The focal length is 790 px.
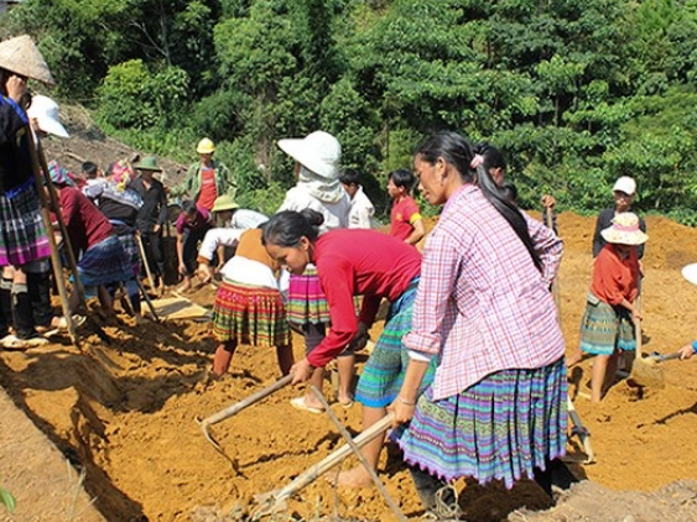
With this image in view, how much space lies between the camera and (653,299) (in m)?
11.1

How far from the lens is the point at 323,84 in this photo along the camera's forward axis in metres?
20.8

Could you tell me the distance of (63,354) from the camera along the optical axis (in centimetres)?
517

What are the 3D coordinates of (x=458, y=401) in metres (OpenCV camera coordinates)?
(0.46, 0.58, 3.30)

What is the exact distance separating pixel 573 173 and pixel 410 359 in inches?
616

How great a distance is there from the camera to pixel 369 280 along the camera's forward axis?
155 inches

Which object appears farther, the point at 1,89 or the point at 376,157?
the point at 376,157

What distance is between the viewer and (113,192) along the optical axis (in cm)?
763

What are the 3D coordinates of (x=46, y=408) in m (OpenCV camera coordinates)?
(-1.69, 0.83, 4.40)

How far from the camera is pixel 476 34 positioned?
797 inches

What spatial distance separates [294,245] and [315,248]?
110 millimetres

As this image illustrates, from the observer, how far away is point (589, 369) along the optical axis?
740cm

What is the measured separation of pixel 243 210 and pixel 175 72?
18.2 m

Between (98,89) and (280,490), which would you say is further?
(98,89)

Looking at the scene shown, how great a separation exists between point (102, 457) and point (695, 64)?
52.1 feet

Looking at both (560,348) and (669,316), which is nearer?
(560,348)

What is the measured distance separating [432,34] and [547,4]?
10.5 feet

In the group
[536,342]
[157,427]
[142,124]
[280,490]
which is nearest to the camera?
[536,342]

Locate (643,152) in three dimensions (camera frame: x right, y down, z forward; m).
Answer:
(6.04, -2.22, 16.44)

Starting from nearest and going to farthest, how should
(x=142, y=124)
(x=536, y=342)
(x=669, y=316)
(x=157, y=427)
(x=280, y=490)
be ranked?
(x=536, y=342), (x=280, y=490), (x=157, y=427), (x=669, y=316), (x=142, y=124)

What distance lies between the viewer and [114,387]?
5.51 m

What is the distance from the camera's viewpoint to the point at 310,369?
13.2 feet

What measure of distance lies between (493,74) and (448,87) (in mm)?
1110
